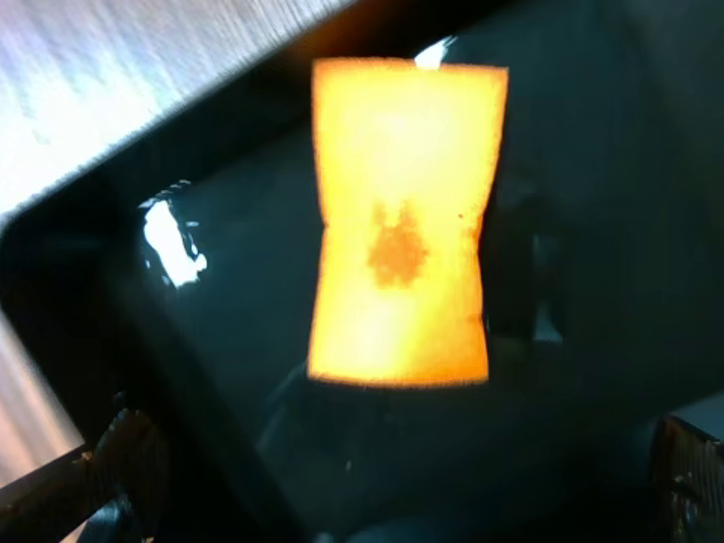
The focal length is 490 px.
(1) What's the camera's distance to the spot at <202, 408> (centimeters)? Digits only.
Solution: 20.9
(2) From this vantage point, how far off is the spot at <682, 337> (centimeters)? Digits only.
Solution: 16.6
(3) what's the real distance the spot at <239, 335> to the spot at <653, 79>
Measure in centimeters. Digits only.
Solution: 17.7
